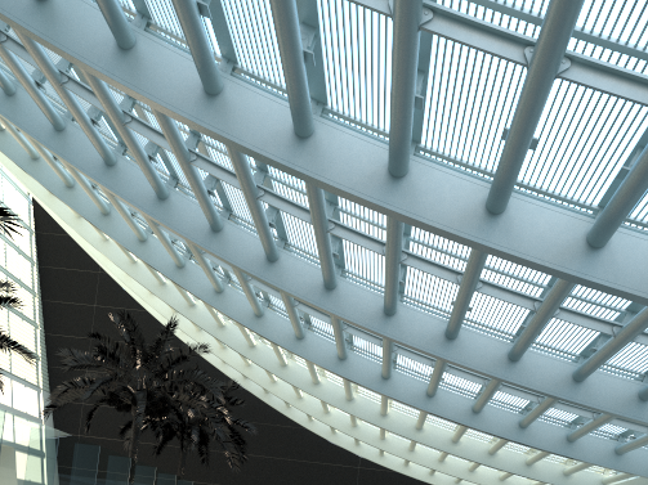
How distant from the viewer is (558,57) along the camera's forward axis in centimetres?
757

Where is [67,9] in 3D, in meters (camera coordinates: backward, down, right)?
(-11.44, -2.15, -2.45)

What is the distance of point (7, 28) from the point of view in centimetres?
1494

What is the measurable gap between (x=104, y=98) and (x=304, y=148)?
12.2 feet

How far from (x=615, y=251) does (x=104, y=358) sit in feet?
65.6

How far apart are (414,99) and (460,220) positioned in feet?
5.88

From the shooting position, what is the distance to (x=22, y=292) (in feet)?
133

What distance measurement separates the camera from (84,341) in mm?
42307

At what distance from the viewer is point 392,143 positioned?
10.1 metres

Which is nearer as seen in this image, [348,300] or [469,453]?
[348,300]

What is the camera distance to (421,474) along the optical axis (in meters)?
39.9

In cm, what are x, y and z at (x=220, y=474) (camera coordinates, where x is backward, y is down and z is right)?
(-4073, 838, -378)

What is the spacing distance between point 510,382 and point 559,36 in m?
9.75

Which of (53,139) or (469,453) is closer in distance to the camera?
(53,139)

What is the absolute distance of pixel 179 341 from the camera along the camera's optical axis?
42131 mm

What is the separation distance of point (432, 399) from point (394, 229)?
10.5 m

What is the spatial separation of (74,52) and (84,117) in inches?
178

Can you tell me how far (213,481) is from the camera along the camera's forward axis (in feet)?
133

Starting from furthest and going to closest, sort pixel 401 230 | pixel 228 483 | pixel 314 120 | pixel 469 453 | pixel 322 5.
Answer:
pixel 228 483 → pixel 469 453 → pixel 401 230 → pixel 314 120 → pixel 322 5

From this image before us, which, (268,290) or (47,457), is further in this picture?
(268,290)

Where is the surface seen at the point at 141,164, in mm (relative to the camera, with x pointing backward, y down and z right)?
(-15835, -1028, -2484)

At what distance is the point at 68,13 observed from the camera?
37.5 feet

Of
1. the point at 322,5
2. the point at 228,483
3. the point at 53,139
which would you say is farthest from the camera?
the point at 228,483
